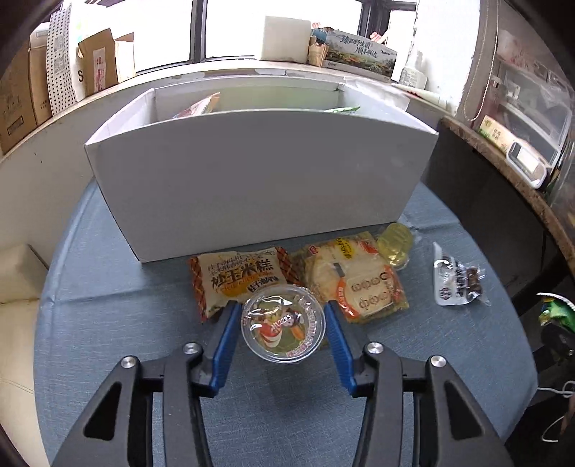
Please report the distance between the lens and the surface at <432, 174>. Measure in millimetres. 604 millimeters.
depth from camera for the surface at <250, 186>
Measure in millimetres. 149 millimeters.
What's the depth to the surface at <302, 311>? Measure in millimetres. 124 millimeters.
how far is the surface at <302, 311> from the surface at <391, 249> in real life
Measure in millimetres. 122 millimeters.
the depth at the surface at <224, 290>? Measure in millimetres. 148 millimeters.
